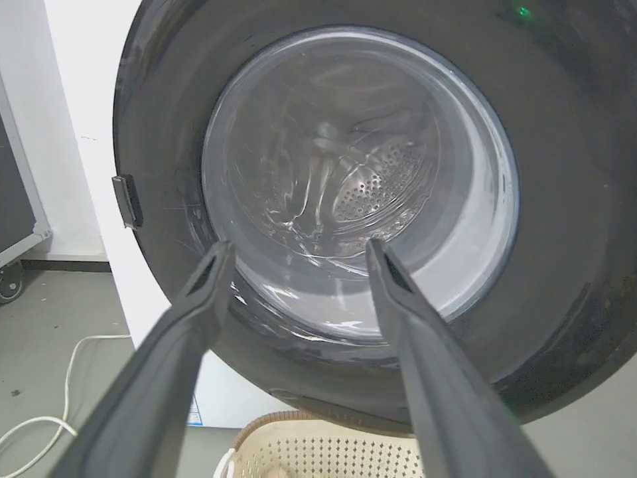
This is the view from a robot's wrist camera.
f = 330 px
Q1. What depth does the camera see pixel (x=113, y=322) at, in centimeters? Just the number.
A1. 87.5

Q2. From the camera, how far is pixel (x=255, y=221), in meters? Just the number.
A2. 0.431

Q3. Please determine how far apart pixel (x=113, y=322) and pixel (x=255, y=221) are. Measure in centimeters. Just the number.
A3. 70.6

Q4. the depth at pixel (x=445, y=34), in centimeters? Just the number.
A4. 31.3

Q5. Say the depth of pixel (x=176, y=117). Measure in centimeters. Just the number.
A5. 33.2

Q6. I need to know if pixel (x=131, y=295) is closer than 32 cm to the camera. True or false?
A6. False.

